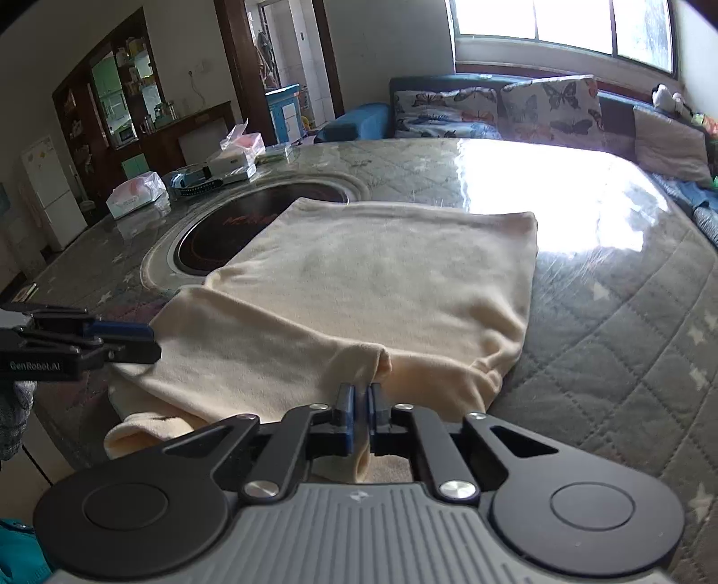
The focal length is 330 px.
Is the camera more than 6 in away from the spot at column 535, row 249?
=> Yes
What distance separates the spot at column 497, row 439 from the camera? Reply in plain English.
=> 2.9 in, roughly.
How much is the distance from the spot at column 444, row 320 to the spot at column 482, row 299? Reply in plain English.
=> That's roughly 1.3 in.
What's the distance from my viewpoint to the spot at column 225, row 334? Reply in plain English.
=> 8.8 in.
How far from the camera would you say the spot at column 452, row 65 is? Reply in plain English.
=> That's 63.8 in.
